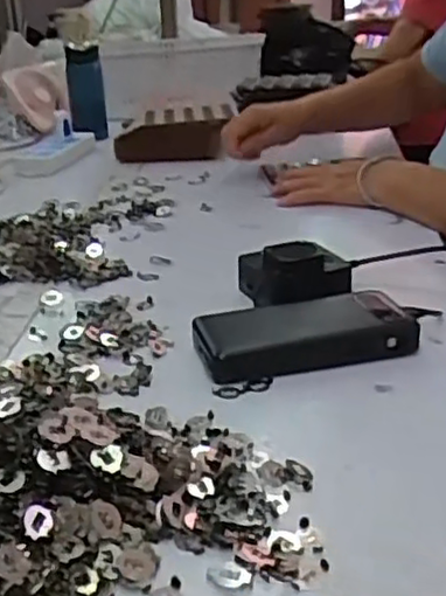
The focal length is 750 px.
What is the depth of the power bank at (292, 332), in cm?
56.5
